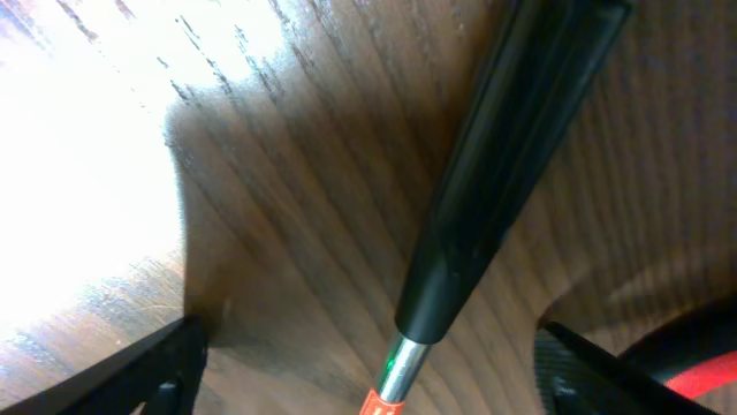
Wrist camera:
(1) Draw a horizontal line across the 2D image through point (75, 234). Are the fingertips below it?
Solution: Yes.
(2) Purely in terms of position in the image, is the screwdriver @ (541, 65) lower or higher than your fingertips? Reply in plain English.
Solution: In the image, the screwdriver @ (541, 65) appears higher than the fingertips.
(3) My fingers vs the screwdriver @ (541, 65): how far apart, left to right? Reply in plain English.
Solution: The side-to-side move that centers the gripper on the screwdriver @ (541, 65) is 25 mm right.
